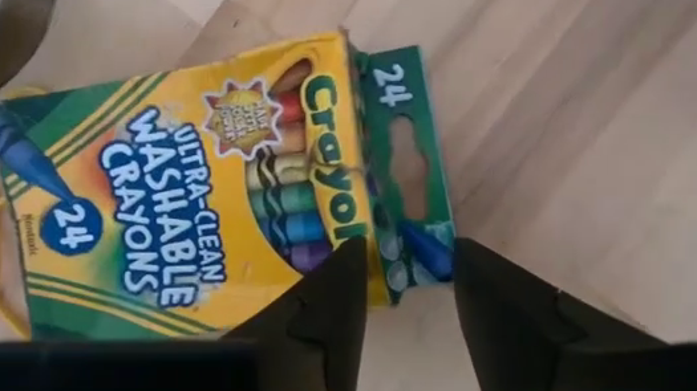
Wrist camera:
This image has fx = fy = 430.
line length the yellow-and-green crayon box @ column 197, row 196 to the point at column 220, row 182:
0.7cm.
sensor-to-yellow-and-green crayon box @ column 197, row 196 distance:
11.3cm.
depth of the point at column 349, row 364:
8.0cm.
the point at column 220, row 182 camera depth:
11.2cm.
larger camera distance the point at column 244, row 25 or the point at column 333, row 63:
The point at column 244, row 25.
